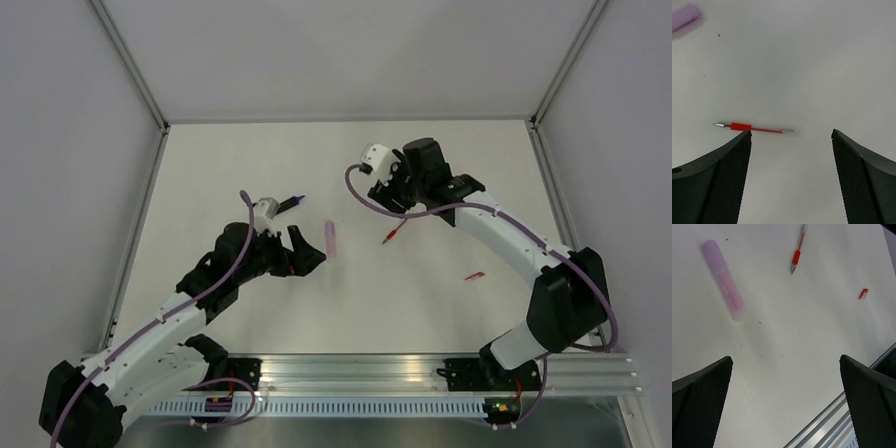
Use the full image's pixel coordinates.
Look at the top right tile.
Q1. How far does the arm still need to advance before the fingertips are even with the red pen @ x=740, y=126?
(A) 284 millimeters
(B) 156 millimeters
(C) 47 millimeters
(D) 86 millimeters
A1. D

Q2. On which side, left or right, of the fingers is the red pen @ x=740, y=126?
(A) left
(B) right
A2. A

